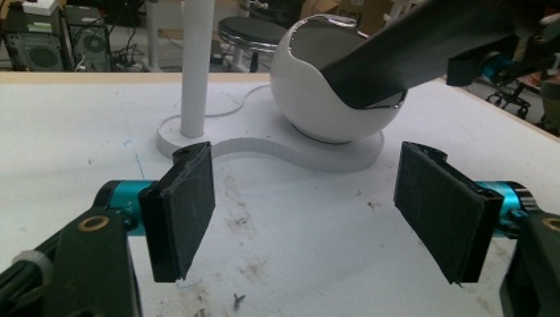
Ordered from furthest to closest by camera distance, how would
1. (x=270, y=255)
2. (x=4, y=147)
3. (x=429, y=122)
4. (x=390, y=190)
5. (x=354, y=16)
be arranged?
(x=354, y=16) > (x=429, y=122) > (x=390, y=190) > (x=4, y=147) > (x=270, y=255)

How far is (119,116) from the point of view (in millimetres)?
273

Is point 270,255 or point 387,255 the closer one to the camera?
point 270,255

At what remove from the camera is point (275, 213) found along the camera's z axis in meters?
0.22

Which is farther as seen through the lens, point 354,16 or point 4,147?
point 354,16

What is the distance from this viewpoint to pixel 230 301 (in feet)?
0.53

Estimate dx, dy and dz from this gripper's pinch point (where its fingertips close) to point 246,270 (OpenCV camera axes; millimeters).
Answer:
(-31, 62, 65)

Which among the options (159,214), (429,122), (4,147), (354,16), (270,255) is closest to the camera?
(159,214)

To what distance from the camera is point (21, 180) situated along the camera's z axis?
0.636ft

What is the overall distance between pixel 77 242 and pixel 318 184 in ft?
0.71

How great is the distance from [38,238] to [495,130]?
606 millimetres

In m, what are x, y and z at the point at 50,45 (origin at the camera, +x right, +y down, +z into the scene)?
(-0.877, -0.433, 1.087)

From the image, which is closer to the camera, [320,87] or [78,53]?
[320,87]

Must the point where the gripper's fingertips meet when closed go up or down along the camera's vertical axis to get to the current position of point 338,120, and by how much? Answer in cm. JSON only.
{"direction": "up", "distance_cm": 4.0}

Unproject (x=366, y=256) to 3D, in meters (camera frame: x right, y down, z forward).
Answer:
(0.063, 0.071, 0.207)

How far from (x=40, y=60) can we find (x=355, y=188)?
1356 mm

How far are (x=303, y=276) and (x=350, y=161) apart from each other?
0.13 metres

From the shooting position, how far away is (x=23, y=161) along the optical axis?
8.11 inches

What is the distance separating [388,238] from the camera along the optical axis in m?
0.23

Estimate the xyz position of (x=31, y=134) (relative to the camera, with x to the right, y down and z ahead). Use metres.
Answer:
(-0.202, -0.020, 0.230)

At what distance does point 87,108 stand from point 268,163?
181mm

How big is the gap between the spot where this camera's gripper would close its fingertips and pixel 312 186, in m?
0.14

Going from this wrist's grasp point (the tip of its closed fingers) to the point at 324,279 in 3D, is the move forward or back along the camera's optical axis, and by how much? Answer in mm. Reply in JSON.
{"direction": "forward", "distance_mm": 72}

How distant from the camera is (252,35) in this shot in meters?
1.06

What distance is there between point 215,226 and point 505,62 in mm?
245

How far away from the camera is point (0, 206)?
175 mm

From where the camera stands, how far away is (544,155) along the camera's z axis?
1.457 feet
